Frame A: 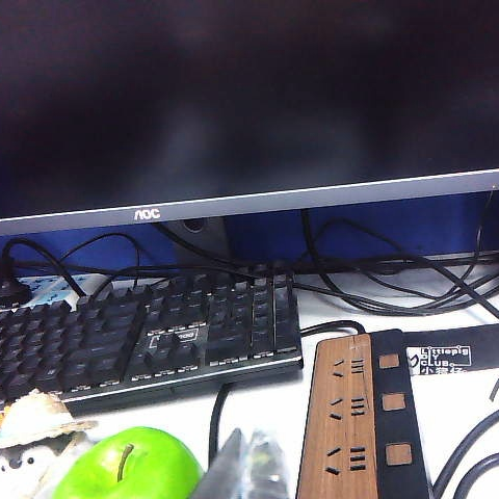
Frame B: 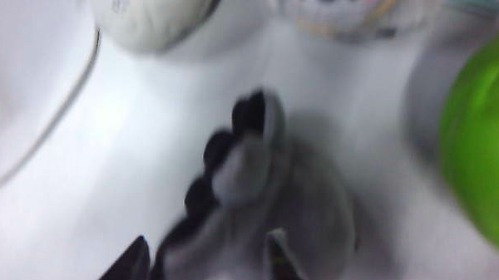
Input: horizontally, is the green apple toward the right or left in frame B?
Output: right
